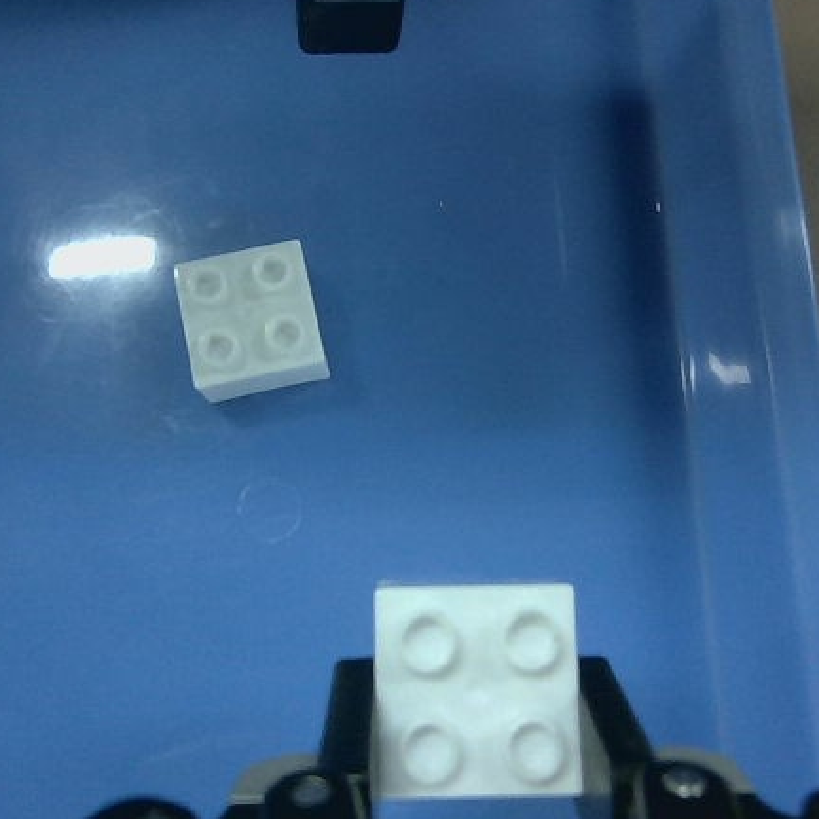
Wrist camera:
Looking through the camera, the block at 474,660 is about 6 inches away.
